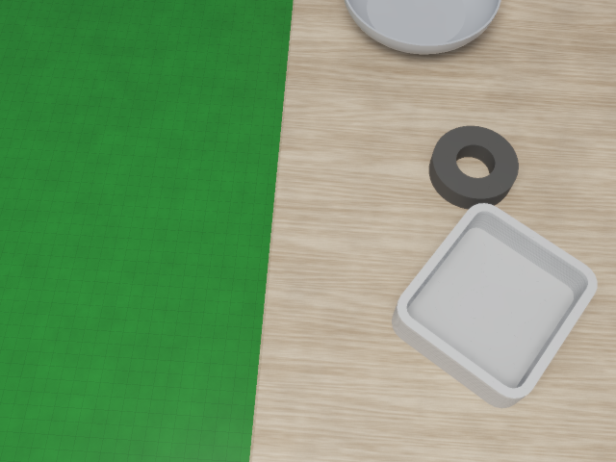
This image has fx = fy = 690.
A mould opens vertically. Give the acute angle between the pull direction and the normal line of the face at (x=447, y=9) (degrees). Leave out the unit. 0
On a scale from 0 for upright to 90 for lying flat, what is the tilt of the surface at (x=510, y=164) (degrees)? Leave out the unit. 90
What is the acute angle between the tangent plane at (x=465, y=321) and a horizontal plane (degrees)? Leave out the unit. 0
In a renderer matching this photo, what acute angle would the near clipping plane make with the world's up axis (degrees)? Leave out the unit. 64
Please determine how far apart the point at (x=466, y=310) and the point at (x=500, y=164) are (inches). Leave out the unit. 5
